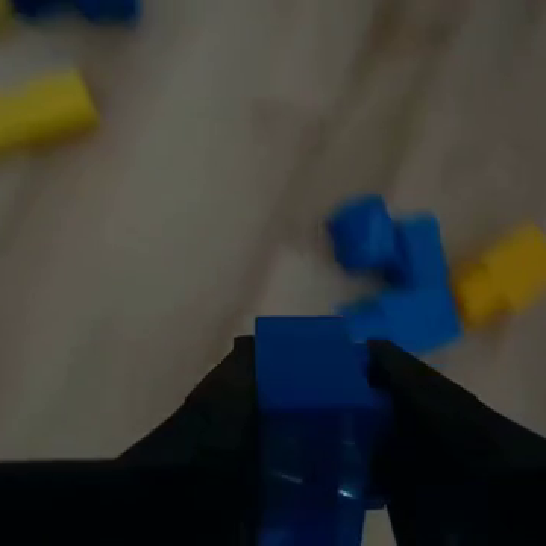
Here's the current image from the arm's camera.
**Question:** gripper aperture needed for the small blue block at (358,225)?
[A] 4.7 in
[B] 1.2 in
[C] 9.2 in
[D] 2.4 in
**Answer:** B

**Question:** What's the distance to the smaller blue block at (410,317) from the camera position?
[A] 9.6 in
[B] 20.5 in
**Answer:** A

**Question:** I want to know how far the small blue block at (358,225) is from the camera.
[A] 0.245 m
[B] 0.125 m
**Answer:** A

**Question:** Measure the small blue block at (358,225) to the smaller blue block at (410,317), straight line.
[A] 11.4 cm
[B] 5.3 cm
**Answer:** B

